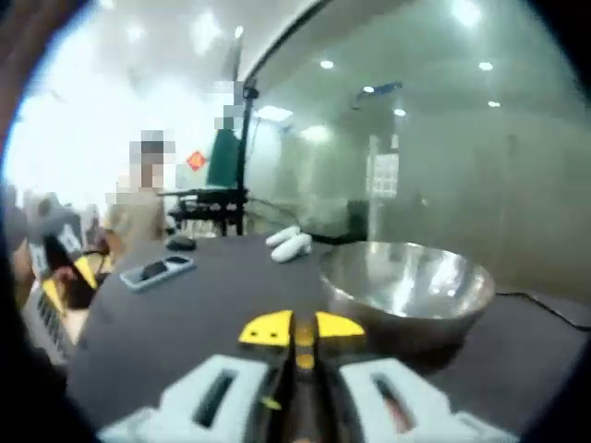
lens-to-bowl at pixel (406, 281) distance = 232 millimetres.
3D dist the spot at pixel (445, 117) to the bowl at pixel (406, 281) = 445 millimetres.
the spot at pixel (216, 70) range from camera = 2070 millimetres.
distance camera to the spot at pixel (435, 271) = 216 millimetres.
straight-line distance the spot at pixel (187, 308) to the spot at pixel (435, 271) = 347 millimetres.
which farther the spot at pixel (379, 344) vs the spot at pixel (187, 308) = The spot at pixel (187, 308).
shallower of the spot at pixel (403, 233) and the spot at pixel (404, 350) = The spot at pixel (404, 350).
